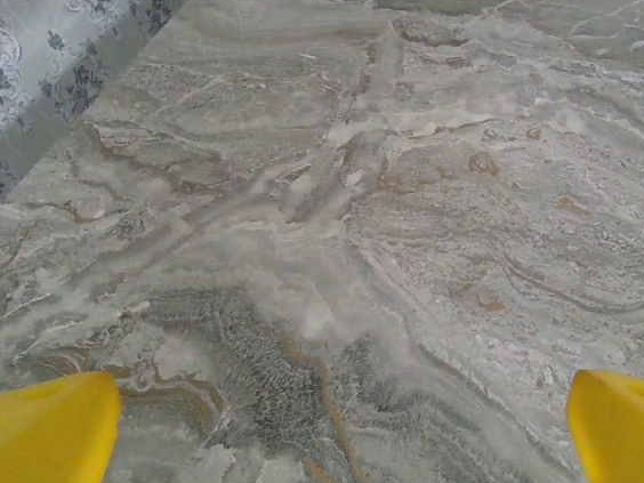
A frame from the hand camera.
- Which is nearer in depth, pixel 526,304 or pixel 323,71?
- Pixel 526,304
- camera to pixel 74,418 distance pls
- 82 millimeters
- How far apart are pixel 526,304 and pixel 589,17 in real space, point to point?
- 218 millimeters
- Depth of pixel 440,417 from the viewer?
- 145 millimeters
- Range to pixel 333,24?
- 303 millimeters
- What's the distance to pixel 391,215 from the camera position?
- 197 millimeters
